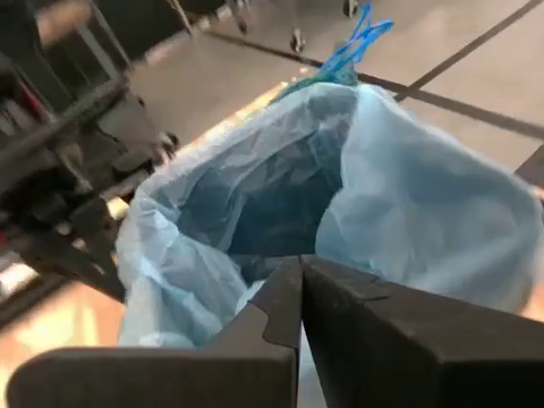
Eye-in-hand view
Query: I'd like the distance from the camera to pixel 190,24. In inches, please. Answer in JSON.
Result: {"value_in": 169.4}
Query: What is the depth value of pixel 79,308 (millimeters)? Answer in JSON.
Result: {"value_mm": 587}
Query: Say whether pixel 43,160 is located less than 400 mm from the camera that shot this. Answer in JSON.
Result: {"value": true}
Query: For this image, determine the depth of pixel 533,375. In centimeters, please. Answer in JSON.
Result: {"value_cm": 3.8}
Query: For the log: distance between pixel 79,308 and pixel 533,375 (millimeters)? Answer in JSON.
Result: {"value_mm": 664}
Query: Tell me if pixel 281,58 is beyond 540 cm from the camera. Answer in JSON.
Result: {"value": false}
